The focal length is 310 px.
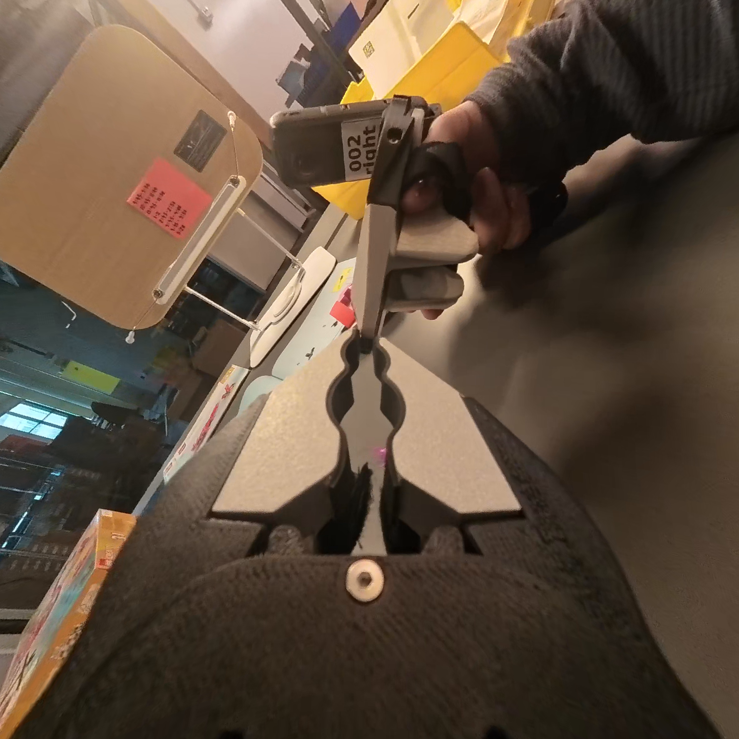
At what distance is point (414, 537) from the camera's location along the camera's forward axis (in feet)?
0.55

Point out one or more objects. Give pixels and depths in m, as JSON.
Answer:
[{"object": "red note", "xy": [170, 202], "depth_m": 0.434}, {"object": "orange toy box", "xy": [60, 619], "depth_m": 0.356}, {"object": "wooden board", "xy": [100, 160], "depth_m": 0.407}, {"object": "open pale-blue booklet", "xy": [316, 320], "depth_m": 0.421}]

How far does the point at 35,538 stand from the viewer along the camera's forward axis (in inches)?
109.92

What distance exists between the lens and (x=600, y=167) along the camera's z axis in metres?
0.20

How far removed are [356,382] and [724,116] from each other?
258mm

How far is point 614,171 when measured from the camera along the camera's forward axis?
19.3cm

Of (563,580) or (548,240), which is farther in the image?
(548,240)

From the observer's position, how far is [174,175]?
16.89 inches

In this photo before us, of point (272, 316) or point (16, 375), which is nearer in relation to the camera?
point (272, 316)

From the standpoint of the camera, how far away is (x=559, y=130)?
16.6cm

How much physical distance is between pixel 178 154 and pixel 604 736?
1.942ft

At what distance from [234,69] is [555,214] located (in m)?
5.27

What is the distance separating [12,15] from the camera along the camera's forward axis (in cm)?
243.9

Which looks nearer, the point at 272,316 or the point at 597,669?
the point at 597,669

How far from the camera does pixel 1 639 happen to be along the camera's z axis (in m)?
2.27

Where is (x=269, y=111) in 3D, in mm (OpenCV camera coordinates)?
(-1167, -3004, 3609)

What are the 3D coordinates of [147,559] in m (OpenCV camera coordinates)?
(-0.040, 0.034, 0.056)

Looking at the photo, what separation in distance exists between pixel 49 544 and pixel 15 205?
12.634 ft
